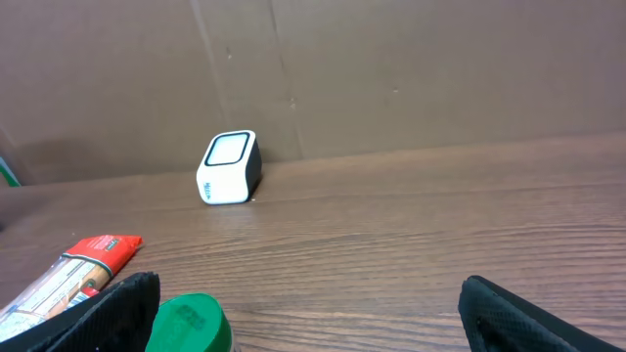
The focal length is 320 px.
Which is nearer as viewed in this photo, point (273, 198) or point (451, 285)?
point (451, 285)

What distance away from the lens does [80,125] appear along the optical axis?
0.74m

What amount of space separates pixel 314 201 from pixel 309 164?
0.466ft

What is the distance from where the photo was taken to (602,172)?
16.75 inches

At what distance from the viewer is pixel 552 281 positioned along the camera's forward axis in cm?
29.1

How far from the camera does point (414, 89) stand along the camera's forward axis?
1.817ft

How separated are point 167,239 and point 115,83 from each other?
0.40 m

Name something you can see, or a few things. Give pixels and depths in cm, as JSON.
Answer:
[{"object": "jar", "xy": [191, 325], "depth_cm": 21.7}]

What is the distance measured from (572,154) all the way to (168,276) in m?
0.61

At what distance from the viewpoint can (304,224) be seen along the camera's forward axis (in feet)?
1.46

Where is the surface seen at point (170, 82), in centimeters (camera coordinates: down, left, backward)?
(-18.7, 28.3, -64.0)

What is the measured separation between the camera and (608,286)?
10.85 inches

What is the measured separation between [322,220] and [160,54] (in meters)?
0.46

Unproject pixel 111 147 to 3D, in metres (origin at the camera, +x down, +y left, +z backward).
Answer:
(-0.066, 0.475, -0.750)

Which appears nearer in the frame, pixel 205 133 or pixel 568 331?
pixel 568 331

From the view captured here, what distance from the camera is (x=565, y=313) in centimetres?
26.1

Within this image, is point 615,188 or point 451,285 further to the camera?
point 615,188

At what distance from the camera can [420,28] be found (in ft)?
1.67
